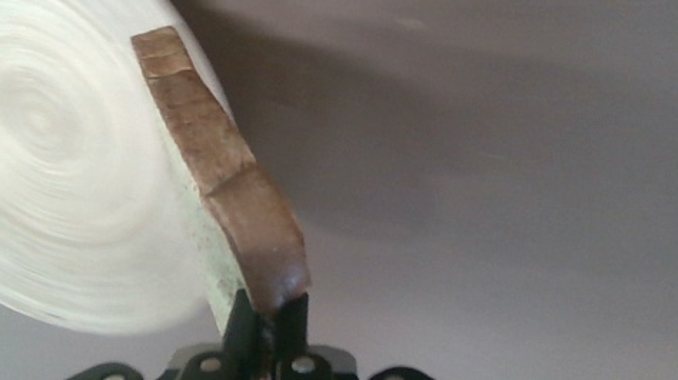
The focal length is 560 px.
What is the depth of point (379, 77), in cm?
28.3
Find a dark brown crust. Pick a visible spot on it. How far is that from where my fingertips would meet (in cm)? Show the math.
Where the fingertips would meet: at (274, 325), depth ≈ 16.4 cm
Dark brown crust: at (239, 193), depth ≈ 14.6 cm
Ahead = object depth − fingertip depth = 14.6 − 16.4 = -1.8 cm
Right of the fingertips ≈ -0.8 cm
Down from the fingertips ≈ -4.1 cm
Straight-line distance = √(ahead² + right² + down²) = √((-1.8)² + (-0.8)² + (-4.1)²) = 4.5 cm
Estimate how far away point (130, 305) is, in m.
0.355
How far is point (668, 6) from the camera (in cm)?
23.2
